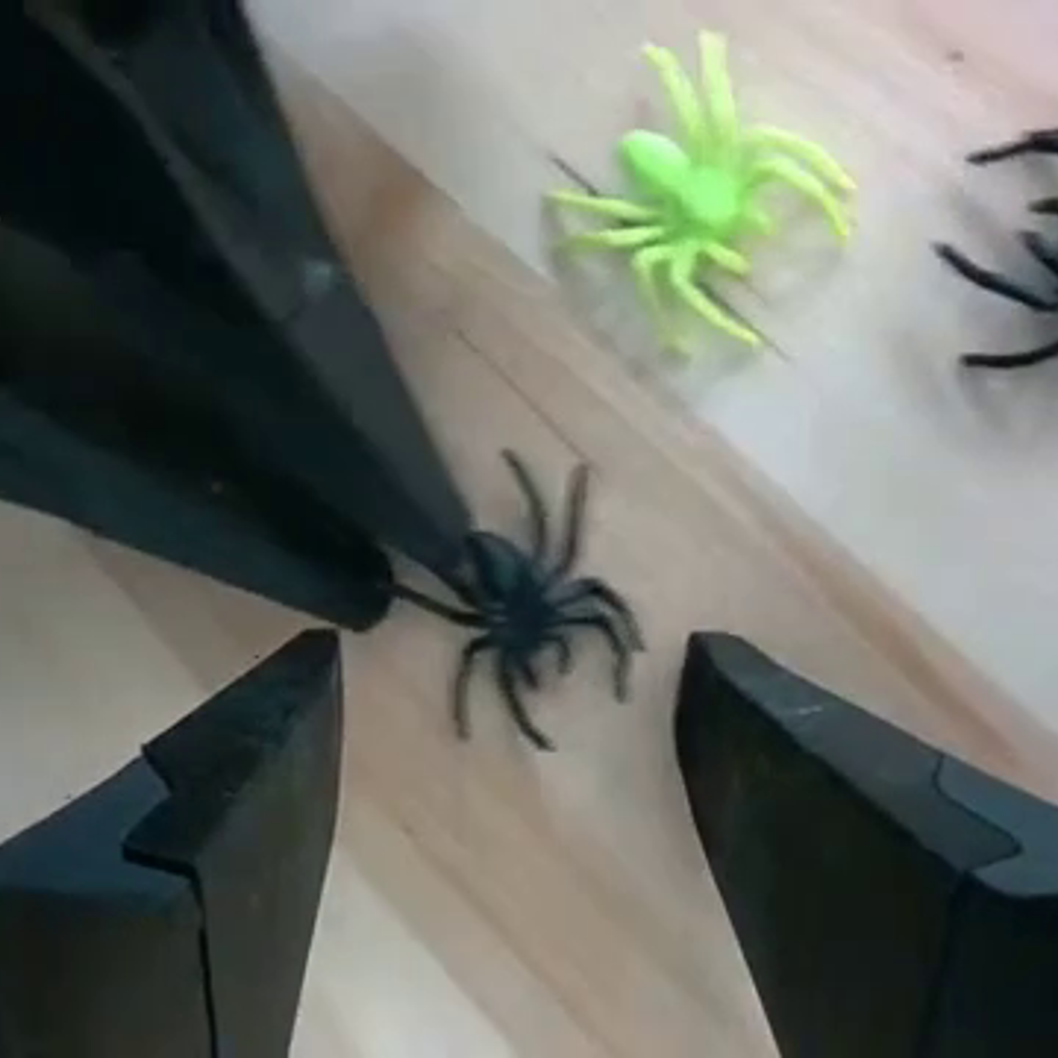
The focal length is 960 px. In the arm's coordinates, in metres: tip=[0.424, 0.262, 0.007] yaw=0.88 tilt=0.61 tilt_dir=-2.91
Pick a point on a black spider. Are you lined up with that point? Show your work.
Black spider: at (533, 601)
Going straight down, the gripper lands at: (555, 678)
Gap right in the image ≈ -0.003 m
Gap up in the image ≈ 0.009 m
Image right, in the arm's axes = (cos(yaw), sin(yaw)) = (cos(0.88), sin(0.88)) = (0.637, 0.771)
Image up, in the arm's axes = (-sin(yaw), cos(yaw)) = (-0.771, 0.637)
Move = gap right × image right + gap up × image up = -0.003 × (0.637, 0.771) + 0.009 × (-0.771, 0.637) = (-0.009, 0.003) m
Goal = tip + move = (0.424, 0.262) + (-0.009, 0.003) = (0.415, 0.265) m
Distance to move = √((-0.009)² + 0.003²) = 0.009 m
Lined up (within 0.02 m)? 0.009 < 0.02, so yes
